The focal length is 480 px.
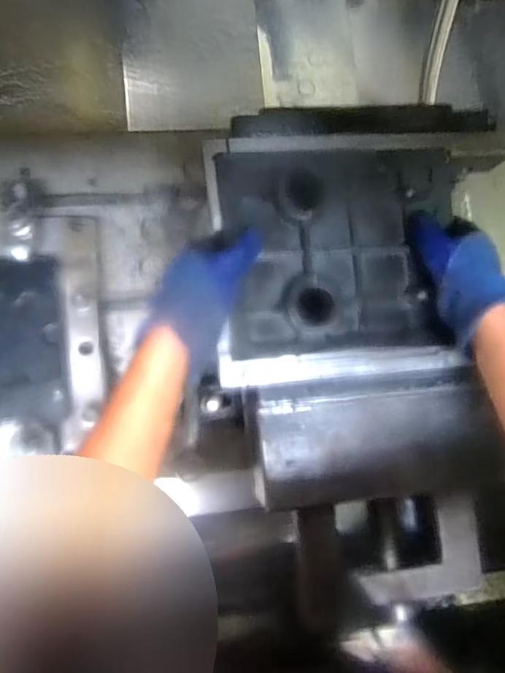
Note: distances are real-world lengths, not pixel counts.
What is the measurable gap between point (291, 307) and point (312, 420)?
0.391 feet

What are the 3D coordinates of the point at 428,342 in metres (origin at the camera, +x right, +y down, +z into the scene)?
(0.182, 0.006, 0.492)

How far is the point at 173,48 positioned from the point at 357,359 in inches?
32.86

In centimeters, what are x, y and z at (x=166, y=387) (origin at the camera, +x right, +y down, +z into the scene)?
(-6.9, 4.1, 38.3)

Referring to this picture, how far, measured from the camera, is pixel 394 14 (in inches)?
56.75

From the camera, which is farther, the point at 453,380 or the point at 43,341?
the point at 43,341

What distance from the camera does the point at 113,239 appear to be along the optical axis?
673 millimetres

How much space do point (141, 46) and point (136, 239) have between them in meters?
0.555

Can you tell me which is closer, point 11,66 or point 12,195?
point 12,195

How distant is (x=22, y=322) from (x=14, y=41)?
766 mm

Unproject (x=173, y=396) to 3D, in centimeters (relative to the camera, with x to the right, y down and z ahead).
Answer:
(-6.5, 5.0, 39.2)

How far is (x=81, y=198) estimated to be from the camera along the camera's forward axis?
2.165 ft

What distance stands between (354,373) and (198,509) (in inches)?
25.64

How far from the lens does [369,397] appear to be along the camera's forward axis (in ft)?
1.627

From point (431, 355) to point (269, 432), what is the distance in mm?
186

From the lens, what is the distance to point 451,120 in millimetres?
517

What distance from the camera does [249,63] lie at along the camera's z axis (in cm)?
109.2

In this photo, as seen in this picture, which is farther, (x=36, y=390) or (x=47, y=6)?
(x=47, y=6)

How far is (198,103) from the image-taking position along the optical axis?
1004 mm

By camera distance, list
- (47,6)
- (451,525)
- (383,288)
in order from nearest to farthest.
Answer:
(383,288) < (451,525) < (47,6)

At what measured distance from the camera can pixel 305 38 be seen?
4.082 ft

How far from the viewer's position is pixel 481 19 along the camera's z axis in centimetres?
140.4

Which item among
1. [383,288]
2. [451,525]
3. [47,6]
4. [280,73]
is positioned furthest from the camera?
[280,73]
